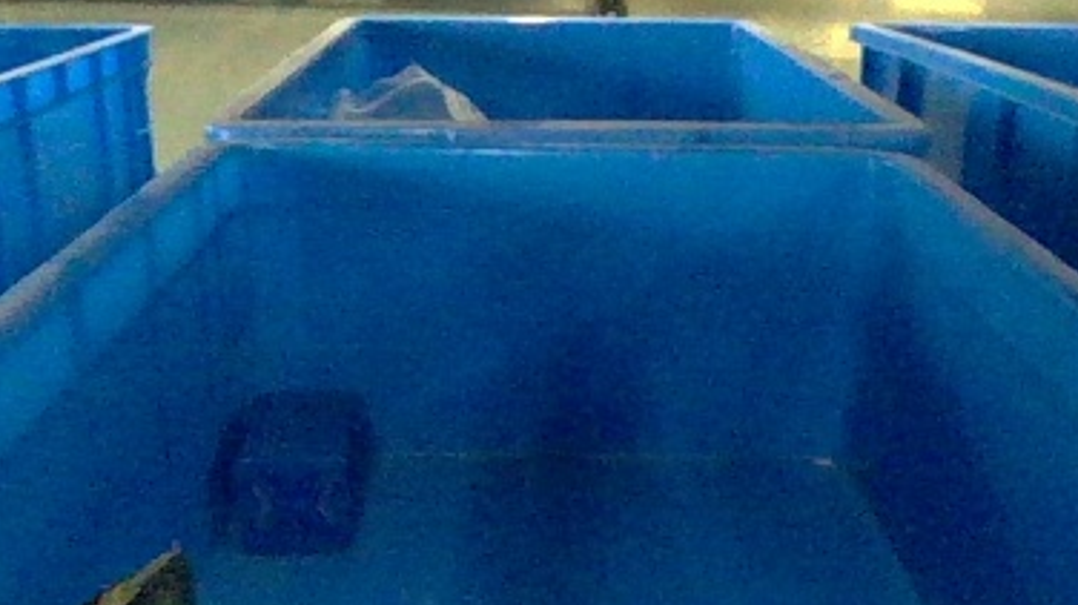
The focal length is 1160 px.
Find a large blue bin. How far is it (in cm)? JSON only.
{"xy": [666, 70], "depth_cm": 97.1}
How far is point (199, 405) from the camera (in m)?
0.465
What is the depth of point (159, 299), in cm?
41.7
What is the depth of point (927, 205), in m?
0.463
